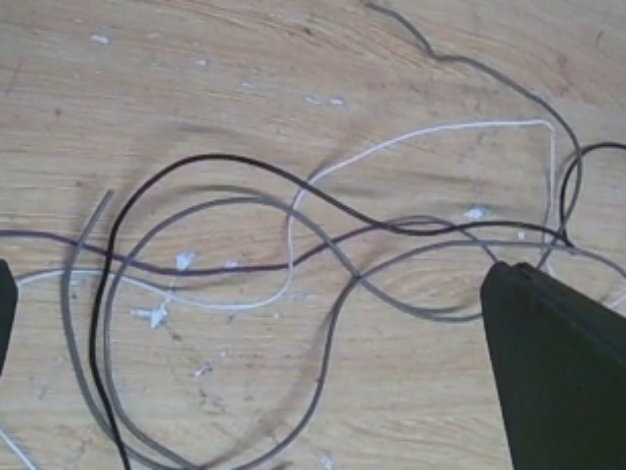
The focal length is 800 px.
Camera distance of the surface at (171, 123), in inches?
14.9 in

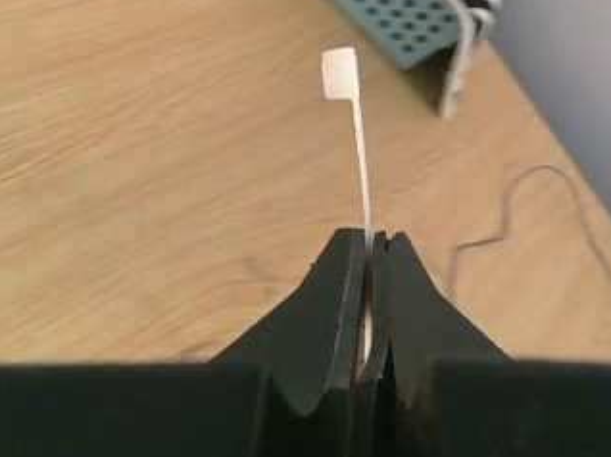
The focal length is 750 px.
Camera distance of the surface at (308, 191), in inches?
19.6 in

